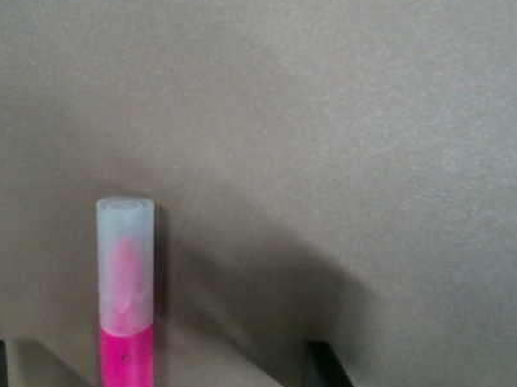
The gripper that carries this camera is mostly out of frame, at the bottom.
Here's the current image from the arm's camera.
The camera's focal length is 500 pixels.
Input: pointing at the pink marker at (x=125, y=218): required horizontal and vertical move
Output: left by 6 mm / up by 56 mm
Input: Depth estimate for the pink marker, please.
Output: about 134 mm
